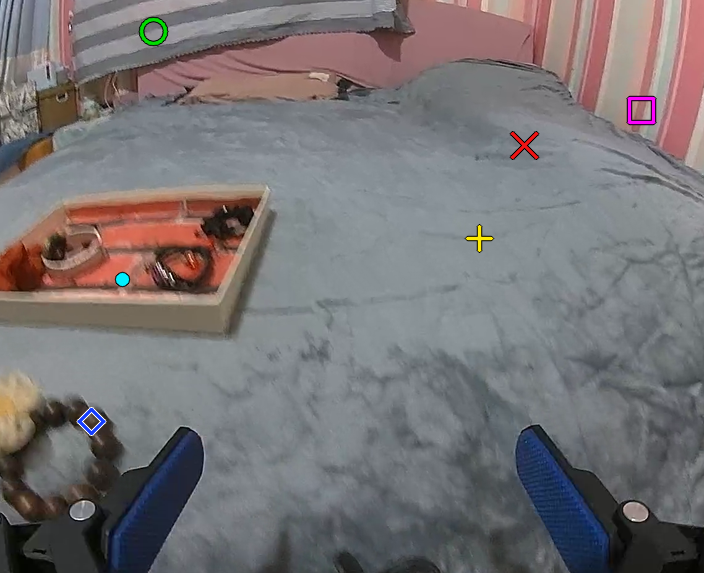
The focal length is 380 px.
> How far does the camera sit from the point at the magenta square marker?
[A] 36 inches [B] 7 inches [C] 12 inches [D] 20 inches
[A] 36 inches
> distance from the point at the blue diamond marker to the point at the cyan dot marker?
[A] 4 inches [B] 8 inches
[B] 8 inches
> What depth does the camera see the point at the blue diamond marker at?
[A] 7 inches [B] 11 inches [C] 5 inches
[A] 7 inches
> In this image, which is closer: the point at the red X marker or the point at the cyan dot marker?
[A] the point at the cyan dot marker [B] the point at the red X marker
[A] the point at the cyan dot marker
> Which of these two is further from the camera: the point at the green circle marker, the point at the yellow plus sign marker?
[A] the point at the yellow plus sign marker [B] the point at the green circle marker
[B] the point at the green circle marker
